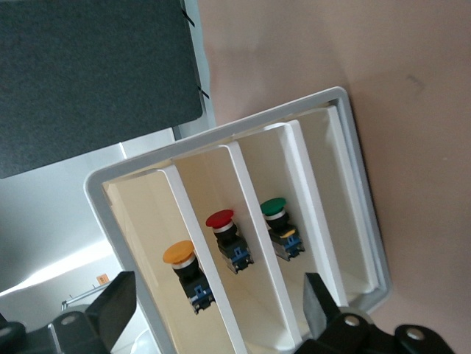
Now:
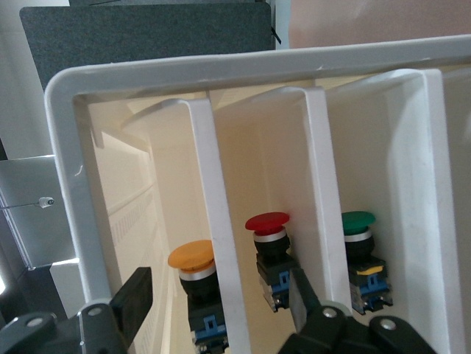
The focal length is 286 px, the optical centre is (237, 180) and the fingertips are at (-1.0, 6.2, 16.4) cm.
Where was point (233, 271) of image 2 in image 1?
[208, 256]
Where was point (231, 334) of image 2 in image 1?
[214, 292]
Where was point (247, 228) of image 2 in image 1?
[208, 225]
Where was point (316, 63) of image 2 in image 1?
[230, 132]
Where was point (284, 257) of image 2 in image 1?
[235, 238]
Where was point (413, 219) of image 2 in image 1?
[303, 201]
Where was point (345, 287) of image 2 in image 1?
[271, 249]
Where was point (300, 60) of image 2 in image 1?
[221, 132]
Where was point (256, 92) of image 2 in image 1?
[199, 150]
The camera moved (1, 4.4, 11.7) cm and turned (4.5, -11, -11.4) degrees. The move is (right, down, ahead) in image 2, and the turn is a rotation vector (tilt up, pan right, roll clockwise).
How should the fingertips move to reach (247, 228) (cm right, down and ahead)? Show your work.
Match in image 1: (208, 225)
Lens distortion: small
Corrected for the turn = (208, 225) rotated by (-4.5, 11, 11.4) degrees = (252, 247)
Shift in y = 247 − 228 = 19 px
Pixels from centre = 247 − 180 = 67 px
Depth = (focal length × move down − pixels from centre × move ahead) / shift = (286 × 4.4 − 67 × 11.7) / 19 = (1258.4 − 783.9) / 19 = 474.5 / 19 = 25.0 cm
Right of the camera = (x − centre x) × depth / focal length = (247 − 237) × 25.0 / 286 = 0.9 cm
Down from the camera = (y − centre y) × depth / focal length = (228 − 180) × 25.0 / 286 = 4.2 cm
From the fingertips = (right, down, depth) − fingertips = (0.9, 4.2, 25.0) − (-1.0, 6.2, 16.4) = (1.9, -2.0, 8.6) cm
Would closing now pinch that exact spot? no
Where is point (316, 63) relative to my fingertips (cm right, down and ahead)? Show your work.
Match in image 1: (230, 132)
Lens distortion: small
Corrected for the turn = (230, 132) rotated by (-4.5, 11, 11.4) degrees = (292, 159)
Shift in y = 159 − 63 = 96 px
Pixels from centre = 159 − 180 = -21 px
Depth = (focal length × move down − pixels from centre × move ahead) / shift = (286 × 4.4 − (-21) × 11.7) / 96 = (1258.4 − (-245.7)) / 96 = 1504.1 / 96 = 15.7 cm
Right of the camera = (x − centre x) × depth / focal length = (316 − 237) × 15.7 / 286 = 4.3 cm
Down from the camera = (y − centre y) × depth / focal length = (63 − 180) × 15.7 / 286 = -6.4 cm
From the fingertips = (right, down, depth) − fingertips = (4.3, -6.4, 15.7) − (-1.0, 6.2, 16.4) = (5.3, -12.6, -0.7) cm
Would closing now pinch that exact spot? no
